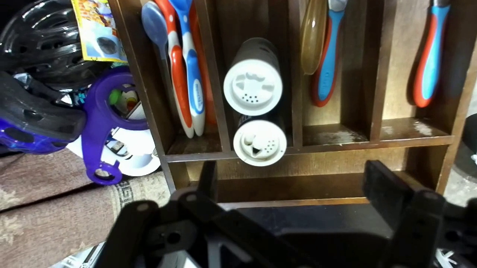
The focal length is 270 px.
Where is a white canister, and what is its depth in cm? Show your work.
Position in the image: (252, 82)
Edge pixels: (231, 65), (282, 90)
Size in pixels = √((282 − 231)² + (90 − 65)²) = 57 px
Real size ≈ 3.8 cm
Depth = focal length × real size / size in pixels = 270 × 3.8 / 57 = 18.0 cm
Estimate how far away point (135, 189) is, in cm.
89.7
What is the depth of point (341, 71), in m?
0.264
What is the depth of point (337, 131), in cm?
27.7
